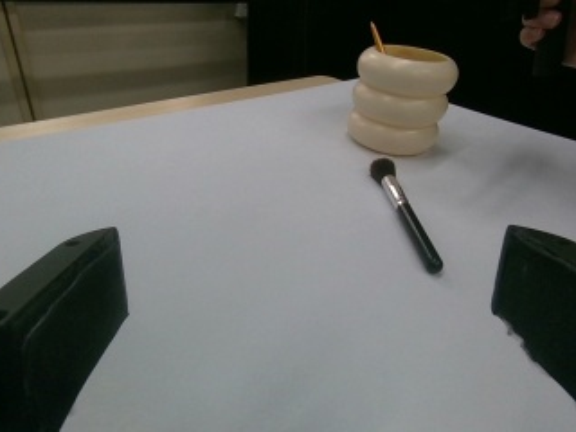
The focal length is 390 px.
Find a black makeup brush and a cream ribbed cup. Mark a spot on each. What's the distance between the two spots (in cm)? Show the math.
Black makeup brush: at (384, 166), depth ≈ 36.8 cm
Cream ribbed cup: at (409, 76), depth ≈ 37.6 cm
Difference in the image plane ≈ 9.2 cm
Depth difference = 37.6 − 36.8 = 0.8 cm
Total distance = √(difference in the image plane² + depth difference²) = √(9.2² + 0.8²) = 9.2 cm
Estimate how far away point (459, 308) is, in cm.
24.1
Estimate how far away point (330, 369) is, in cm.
19.7
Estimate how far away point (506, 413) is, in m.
0.185
